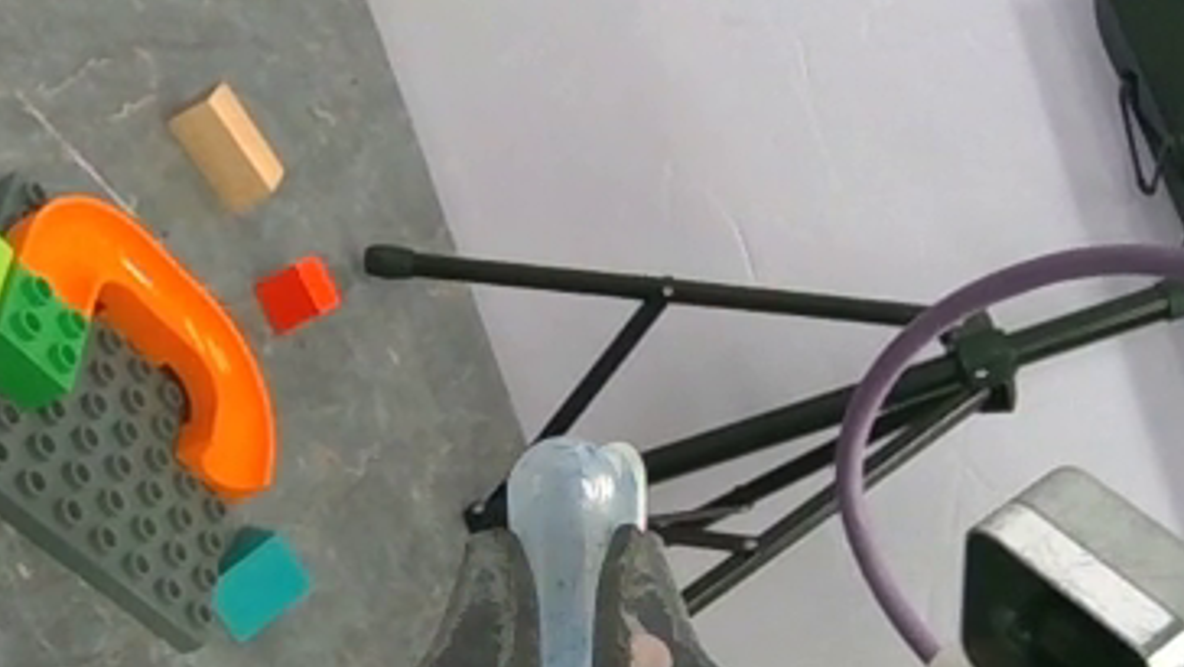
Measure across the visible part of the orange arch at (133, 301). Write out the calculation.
Real span ≈ 12.6 cm
Endpoints: (52, 199), (272, 473)
Span in pixels = √((272 - 52)² + (473 - 199)²) = 351 px
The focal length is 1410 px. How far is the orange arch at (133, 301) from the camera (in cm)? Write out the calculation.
Depth = focal length × real span / span in pixels = 1410 × 12.6 / 351 = 50.6 cm
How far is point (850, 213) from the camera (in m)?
0.86
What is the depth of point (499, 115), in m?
0.94
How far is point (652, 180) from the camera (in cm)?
90.3
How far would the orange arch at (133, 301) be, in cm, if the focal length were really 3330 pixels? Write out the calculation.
Depth = focal length × real span / span in pixels = 3330 × 12.6 / 351 = 119.5 cm
